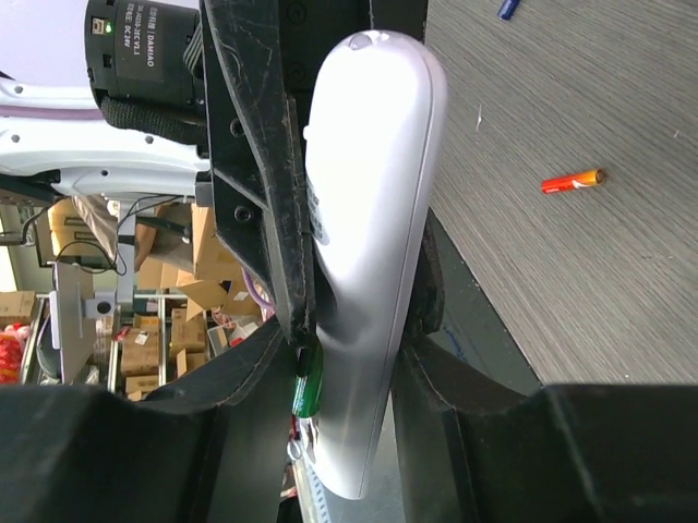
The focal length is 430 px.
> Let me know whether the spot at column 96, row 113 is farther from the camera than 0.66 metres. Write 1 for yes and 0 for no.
0
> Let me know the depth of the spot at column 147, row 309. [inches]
169.5 inches.
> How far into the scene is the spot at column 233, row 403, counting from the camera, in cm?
6.4 centimetres.
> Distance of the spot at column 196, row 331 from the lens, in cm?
418.5 centimetres.
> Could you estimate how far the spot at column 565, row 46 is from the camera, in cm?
30.3 centimetres.
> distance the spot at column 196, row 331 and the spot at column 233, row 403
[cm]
443.5 centimetres.
